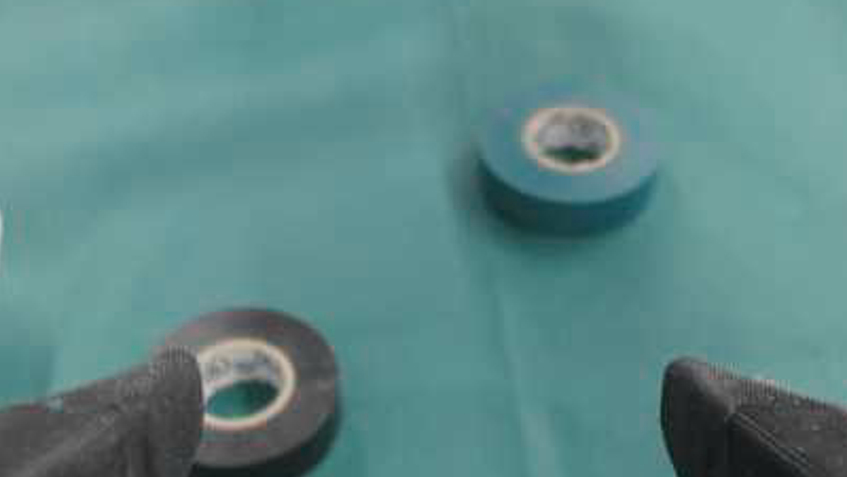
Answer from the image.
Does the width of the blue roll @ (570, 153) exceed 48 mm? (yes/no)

Yes

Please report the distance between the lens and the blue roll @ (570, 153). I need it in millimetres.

530 mm

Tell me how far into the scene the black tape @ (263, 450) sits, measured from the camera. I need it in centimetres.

42.6 cm

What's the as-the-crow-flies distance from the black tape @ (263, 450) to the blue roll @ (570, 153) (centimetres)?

18.6 cm

